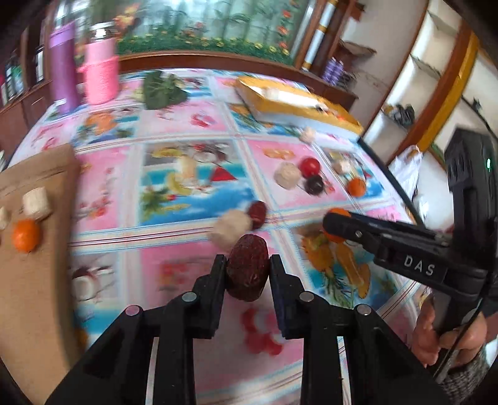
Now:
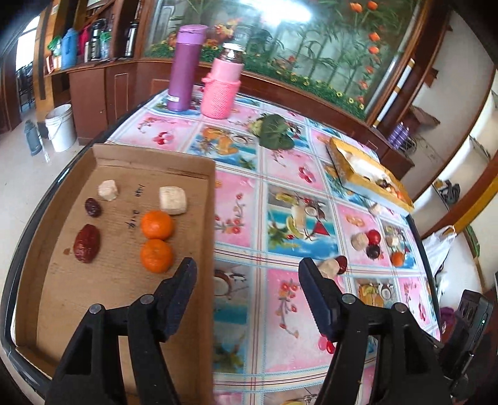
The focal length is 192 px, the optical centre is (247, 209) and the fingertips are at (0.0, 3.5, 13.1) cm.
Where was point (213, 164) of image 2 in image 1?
[71, 150]
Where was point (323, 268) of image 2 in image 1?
[217, 228]
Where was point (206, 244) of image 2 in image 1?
[54, 243]
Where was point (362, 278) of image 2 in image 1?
[304, 226]
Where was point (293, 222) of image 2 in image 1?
[176, 178]
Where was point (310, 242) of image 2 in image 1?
[205, 196]
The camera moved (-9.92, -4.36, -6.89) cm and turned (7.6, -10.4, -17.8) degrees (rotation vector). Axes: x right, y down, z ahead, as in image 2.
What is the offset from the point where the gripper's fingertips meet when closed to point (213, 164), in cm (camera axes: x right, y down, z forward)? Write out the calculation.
In image 1: (71, 150)
Lens distortion: too large to triangulate
Depth by eye ≈ 25.7 cm
Right of the camera ≈ -4.7 cm
Down from the camera ≈ -6.3 cm
Offset = (right, down, depth) - fingertips = (-4.7, -6.3, 25.7) - (0.0, 3.5, 13.1) = (-4.7, -9.8, 12.6) cm
Between the fingers? no
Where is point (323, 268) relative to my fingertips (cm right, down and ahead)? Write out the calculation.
In image 1: (217, 228)
Lens distortion: too large to triangulate
Depth by eye ≈ 21.8 cm
Right of the camera ≈ 9.5 cm
Down from the camera ≈ 7.4 cm
Offset = (right, down, depth) - fingertips = (9.5, 7.4, 21.8) - (0.0, 3.5, 13.1) = (9.5, 3.9, 8.7) cm
Between the fingers? no
